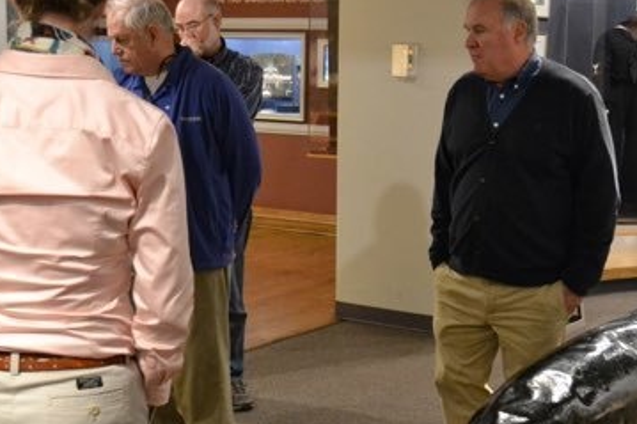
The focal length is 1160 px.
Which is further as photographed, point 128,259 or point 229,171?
point 229,171

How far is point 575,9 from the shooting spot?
25.2ft

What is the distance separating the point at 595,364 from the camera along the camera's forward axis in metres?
2.15

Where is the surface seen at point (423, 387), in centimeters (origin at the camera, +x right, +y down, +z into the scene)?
(46, 77, 509)

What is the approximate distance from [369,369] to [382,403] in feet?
1.71

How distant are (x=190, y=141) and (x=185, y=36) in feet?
3.85

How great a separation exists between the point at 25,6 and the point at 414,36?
412 centimetres

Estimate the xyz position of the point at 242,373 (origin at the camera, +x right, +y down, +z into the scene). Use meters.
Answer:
(-0.31, 0.67, 4.80)

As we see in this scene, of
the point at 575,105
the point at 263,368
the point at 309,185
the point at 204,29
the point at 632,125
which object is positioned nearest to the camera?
the point at 575,105

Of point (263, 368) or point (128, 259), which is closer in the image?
point (128, 259)

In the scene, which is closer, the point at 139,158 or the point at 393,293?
the point at 139,158

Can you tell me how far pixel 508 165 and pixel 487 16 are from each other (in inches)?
15.7

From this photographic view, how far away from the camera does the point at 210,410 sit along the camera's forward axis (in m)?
3.64

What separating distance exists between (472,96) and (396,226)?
9.60 feet

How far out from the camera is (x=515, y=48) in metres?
3.09

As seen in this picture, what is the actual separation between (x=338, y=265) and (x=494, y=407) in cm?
432

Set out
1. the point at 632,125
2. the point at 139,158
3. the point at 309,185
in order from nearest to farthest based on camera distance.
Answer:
the point at 139,158 < the point at 632,125 < the point at 309,185

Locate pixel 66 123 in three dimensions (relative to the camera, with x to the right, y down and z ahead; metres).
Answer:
(-0.40, -0.14, 1.90)

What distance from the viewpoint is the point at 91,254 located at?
6.26ft

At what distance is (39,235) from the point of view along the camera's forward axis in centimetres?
188

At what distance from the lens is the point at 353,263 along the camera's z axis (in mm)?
6294

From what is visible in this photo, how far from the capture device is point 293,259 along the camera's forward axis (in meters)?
8.35

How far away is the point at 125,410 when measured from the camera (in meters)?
1.94
